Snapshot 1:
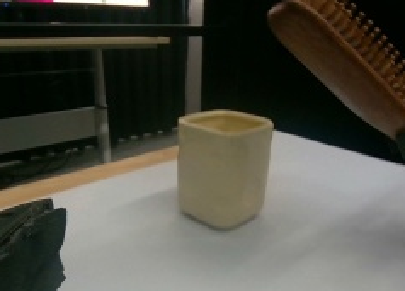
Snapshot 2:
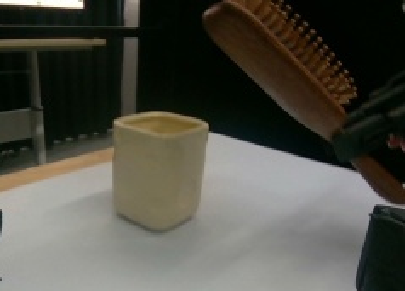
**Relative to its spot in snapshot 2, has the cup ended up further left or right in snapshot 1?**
Right.

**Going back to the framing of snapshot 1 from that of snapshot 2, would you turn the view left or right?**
Left.

